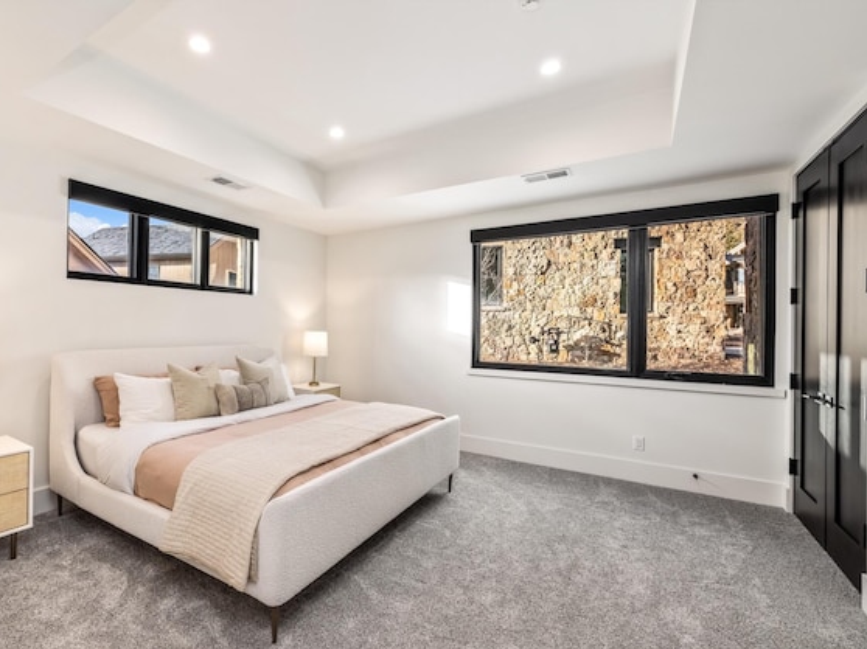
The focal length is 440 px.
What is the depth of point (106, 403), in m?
2.961
